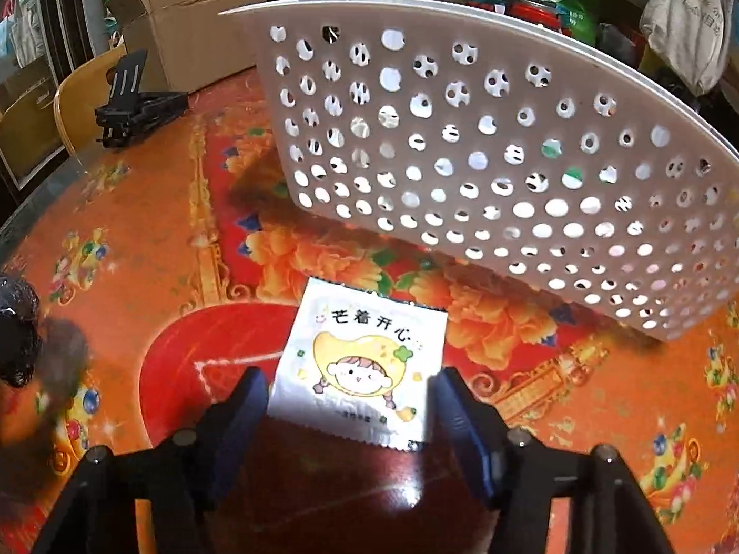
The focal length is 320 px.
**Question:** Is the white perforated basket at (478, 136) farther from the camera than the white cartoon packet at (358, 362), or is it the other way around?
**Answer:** the white cartoon packet

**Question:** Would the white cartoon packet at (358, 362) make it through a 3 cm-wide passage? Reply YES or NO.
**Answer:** NO

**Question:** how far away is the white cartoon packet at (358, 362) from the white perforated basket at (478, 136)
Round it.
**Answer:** 10 cm

